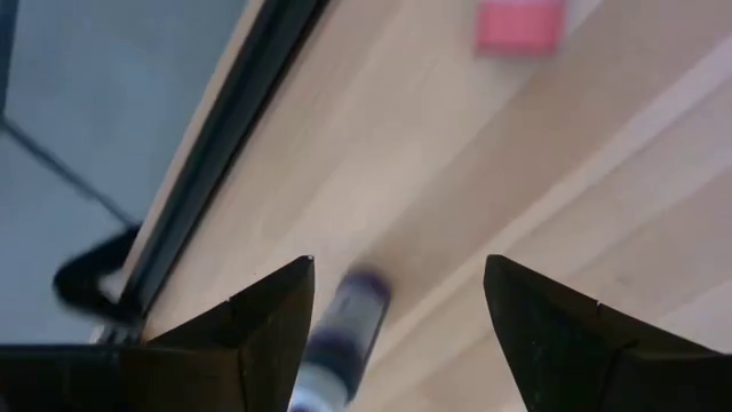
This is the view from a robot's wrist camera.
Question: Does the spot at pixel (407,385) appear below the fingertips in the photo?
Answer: yes

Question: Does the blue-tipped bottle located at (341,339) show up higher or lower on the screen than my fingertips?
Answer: lower

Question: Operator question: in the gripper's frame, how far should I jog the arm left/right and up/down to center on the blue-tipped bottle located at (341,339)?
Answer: 2.4 cm left, 7.0 cm down

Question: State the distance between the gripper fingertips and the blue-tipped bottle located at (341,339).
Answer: ~9.3 cm

